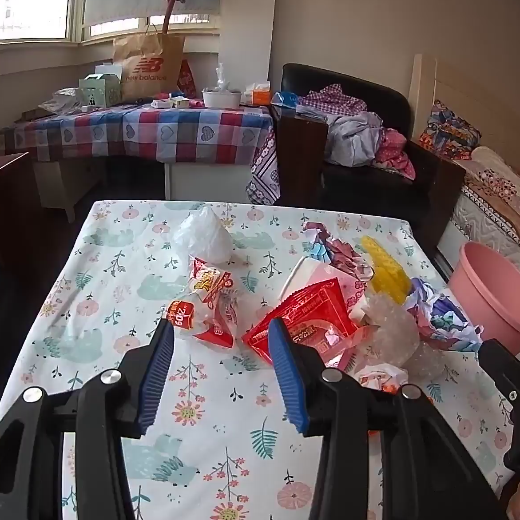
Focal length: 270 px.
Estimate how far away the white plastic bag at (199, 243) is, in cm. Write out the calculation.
Actual span ≈ 5.5 cm
Edges: (181, 257), (223, 227)
Span in pixels = √((223 − 181)² + (257 − 227)²) = 52 px
Depth = focal length × actual span ÷ span in pixels = 270 × 5.5 ÷ 52 = 28.6 cm
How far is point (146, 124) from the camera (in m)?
0.91
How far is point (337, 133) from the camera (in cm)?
100.9
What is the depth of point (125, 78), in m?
1.07
